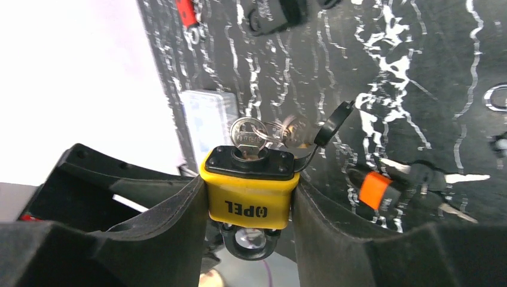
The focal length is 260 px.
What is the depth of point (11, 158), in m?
0.564
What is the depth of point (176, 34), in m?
0.557
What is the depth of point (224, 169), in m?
0.127
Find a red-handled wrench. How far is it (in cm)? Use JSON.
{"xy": [187, 20], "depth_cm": 48.6}
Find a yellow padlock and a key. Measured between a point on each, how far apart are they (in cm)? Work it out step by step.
Yellow padlock: pixel (250, 188), depth ≈ 12.5 cm
Key: pixel (249, 143), depth ≈ 12.9 cm
Difference in the image plane ≈ 2.2 cm
Depth difference = 12.9 − 12.5 = 0.4 cm
Total distance = √(difference in the image plane² + depth difference²) = √(2.2² + 0.4²) = 2.2 cm
